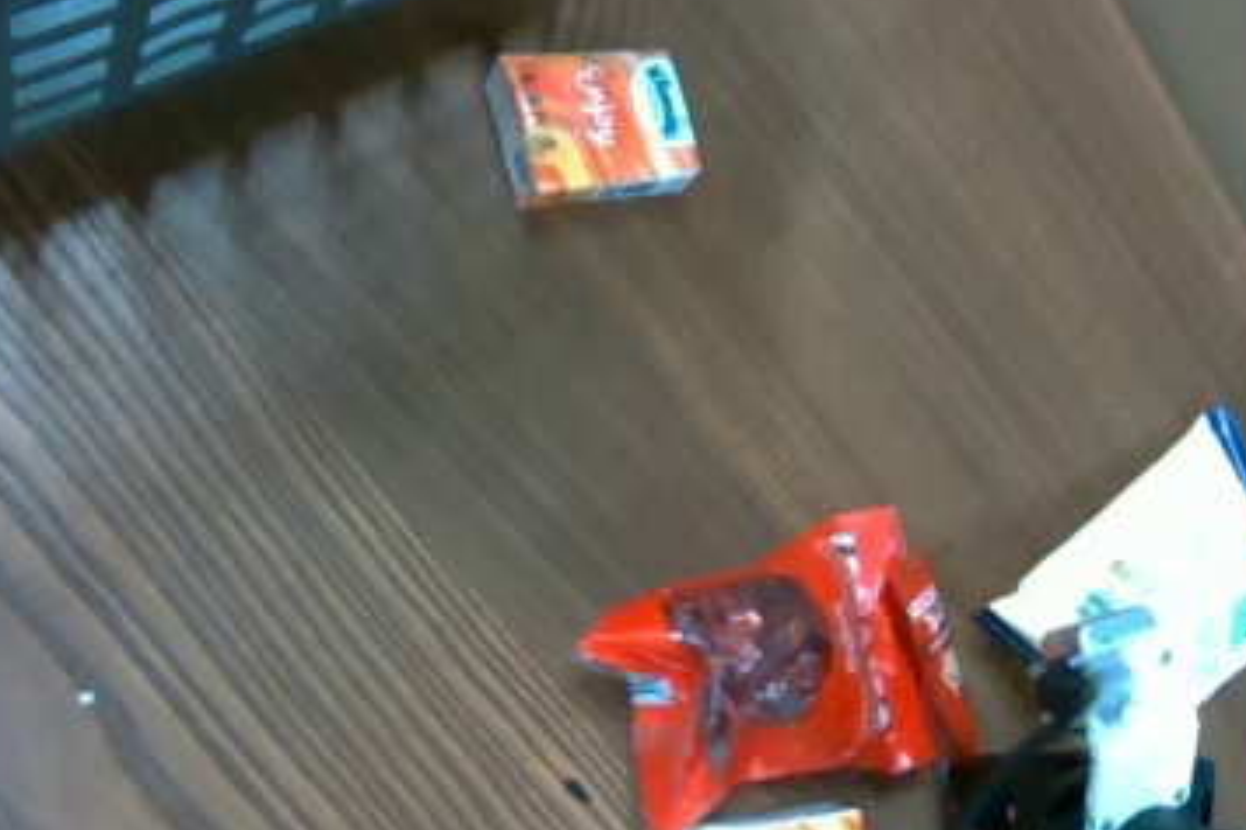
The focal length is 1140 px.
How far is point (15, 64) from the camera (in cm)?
27.7
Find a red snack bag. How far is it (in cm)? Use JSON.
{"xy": [768, 660], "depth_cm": 43.1}
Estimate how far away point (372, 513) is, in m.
0.407
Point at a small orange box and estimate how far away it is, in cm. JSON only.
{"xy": [589, 106], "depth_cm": 43.6}
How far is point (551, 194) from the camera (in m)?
0.432
